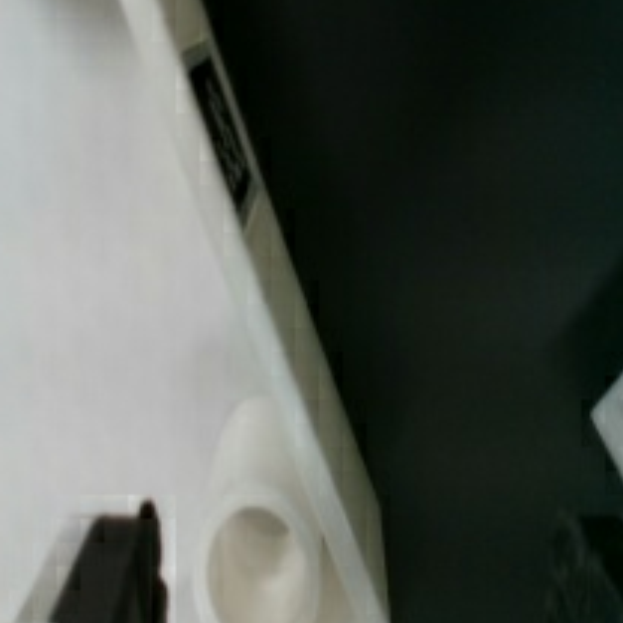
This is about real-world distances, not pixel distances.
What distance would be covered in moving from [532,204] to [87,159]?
12.1 centimetres

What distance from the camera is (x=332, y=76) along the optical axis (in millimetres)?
122

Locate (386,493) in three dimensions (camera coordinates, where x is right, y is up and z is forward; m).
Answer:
(0.024, -0.032, 0.149)

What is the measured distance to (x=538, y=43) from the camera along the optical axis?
0.12 meters

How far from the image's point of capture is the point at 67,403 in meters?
0.14

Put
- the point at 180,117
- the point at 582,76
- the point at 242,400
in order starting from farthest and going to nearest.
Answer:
the point at 242,400 → the point at 582,76 → the point at 180,117

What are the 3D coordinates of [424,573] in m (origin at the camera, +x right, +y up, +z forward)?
(0.037, -0.048, 0.155)

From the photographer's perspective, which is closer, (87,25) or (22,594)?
(87,25)

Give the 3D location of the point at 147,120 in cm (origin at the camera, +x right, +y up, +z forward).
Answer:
(-4.3, 2.8, 12.6)

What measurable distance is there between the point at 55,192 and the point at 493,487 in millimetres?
137

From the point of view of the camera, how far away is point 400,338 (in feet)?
0.45

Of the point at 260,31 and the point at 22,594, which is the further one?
the point at 22,594

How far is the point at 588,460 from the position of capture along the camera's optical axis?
14.4cm

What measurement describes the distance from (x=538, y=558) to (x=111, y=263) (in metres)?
0.14

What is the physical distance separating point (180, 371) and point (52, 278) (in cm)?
3.8

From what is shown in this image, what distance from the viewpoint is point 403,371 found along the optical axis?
0.14m

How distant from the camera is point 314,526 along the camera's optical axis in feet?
0.40

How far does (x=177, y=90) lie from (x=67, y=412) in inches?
3.13

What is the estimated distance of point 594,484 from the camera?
14.6cm

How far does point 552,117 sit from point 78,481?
0.495 ft

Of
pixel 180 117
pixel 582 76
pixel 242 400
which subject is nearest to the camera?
pixel 180 117

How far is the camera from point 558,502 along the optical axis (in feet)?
0.48

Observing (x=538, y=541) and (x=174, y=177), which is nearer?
(x=174, y=177)
